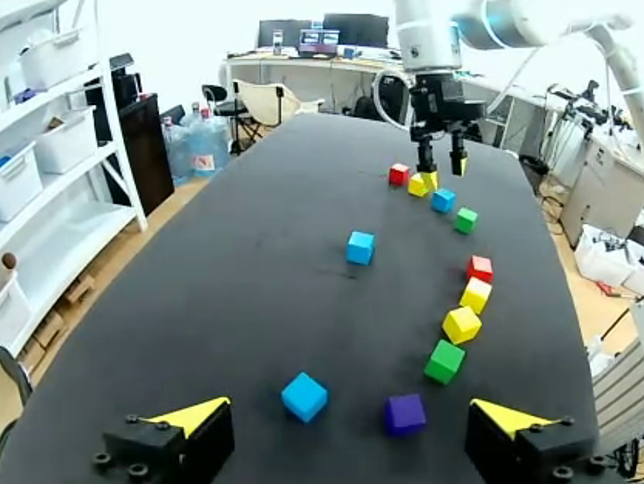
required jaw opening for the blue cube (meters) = 0.038
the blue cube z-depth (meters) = 0.279
